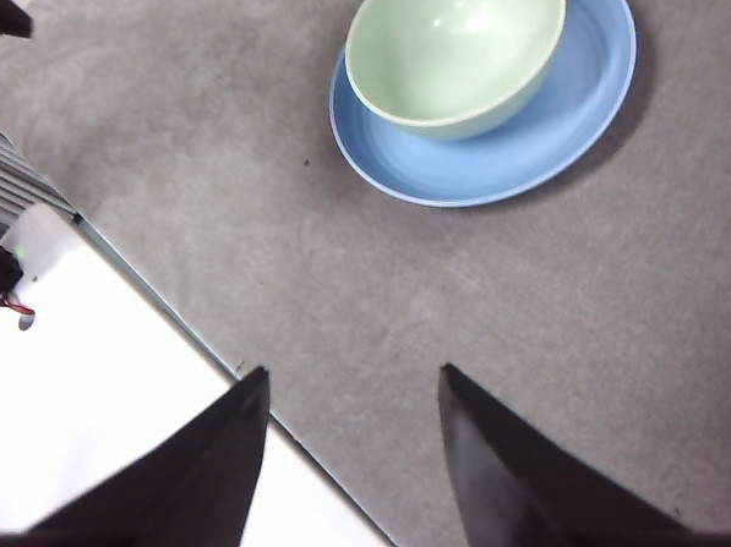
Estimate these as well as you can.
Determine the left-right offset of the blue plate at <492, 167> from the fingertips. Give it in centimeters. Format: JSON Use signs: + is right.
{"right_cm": 9.2}
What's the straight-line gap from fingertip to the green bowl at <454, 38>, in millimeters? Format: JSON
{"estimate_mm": 340}
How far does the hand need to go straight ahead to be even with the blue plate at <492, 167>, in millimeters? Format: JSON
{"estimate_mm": 252}
